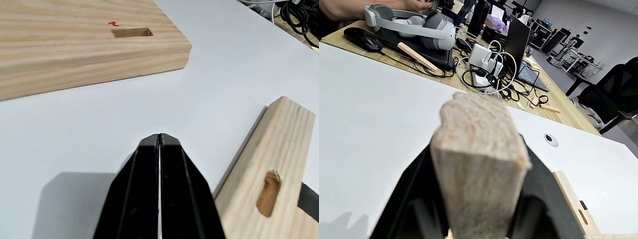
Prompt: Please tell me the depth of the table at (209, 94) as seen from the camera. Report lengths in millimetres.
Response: 151 millimetres

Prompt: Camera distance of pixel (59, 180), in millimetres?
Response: 84 millimetres

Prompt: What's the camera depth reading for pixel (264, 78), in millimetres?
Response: 189 millimetres

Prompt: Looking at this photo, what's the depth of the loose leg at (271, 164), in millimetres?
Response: 99 millimetres

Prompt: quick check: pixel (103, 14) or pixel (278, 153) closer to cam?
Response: pixel (278, 153)

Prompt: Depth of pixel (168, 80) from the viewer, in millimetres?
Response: 148 millimetres

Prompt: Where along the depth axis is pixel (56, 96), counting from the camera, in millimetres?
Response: 112 millimetres

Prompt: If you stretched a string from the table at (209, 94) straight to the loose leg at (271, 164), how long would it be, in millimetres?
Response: 81 millimetres

